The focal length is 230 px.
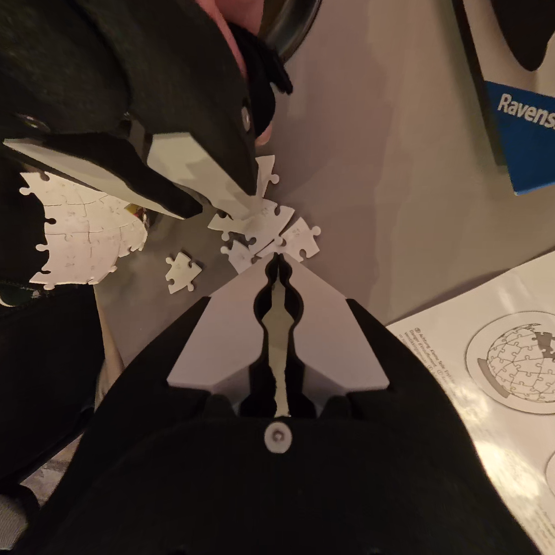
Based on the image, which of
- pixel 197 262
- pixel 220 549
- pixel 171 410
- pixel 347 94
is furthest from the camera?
pixel 197 262

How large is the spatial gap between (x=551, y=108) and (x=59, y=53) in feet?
0.430

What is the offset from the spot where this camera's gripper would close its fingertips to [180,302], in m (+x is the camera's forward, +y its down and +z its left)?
(0.048, 0.036, 0.084)

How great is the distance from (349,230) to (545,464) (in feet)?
0.515

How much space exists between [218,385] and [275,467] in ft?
0.083

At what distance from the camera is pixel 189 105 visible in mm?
52

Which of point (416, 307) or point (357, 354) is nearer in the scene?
point (357, 354)

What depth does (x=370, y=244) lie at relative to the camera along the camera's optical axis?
135 millimetres

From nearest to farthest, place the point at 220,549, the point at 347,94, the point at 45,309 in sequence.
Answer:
1. the point at 220,549
2. the point at 347,94
3. the point at 45,309

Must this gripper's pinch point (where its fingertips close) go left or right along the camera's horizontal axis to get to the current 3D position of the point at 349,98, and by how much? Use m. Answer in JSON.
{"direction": "right", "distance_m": 0.038}

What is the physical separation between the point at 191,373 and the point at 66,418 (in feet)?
1.109

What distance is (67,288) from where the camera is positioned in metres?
0.251

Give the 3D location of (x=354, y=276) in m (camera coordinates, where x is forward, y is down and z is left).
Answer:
(0.142, -0.001, -0.047)

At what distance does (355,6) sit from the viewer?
0.384 feet

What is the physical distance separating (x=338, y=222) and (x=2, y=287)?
29.1 cm

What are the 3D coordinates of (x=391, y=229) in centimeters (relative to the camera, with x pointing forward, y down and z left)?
(13.0, -2.6, -6.4)

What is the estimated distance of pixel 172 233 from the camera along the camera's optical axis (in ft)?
0.624

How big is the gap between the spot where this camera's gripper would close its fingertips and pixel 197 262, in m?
0.072

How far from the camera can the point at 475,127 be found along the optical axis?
0.355ft

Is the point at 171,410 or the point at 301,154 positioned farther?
the point at 301,154

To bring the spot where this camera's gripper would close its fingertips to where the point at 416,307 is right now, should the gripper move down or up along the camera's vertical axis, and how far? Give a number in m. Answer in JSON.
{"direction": "down", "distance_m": 0.032}

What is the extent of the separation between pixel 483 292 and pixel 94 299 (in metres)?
0.355

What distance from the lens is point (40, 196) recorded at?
19.2 centimetres

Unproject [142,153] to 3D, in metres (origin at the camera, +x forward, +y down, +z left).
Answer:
(0.075, -0.040, 0.044)

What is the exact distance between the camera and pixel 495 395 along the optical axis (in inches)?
4.84

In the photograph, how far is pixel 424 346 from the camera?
0.435ft

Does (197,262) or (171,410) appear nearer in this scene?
(171,410)
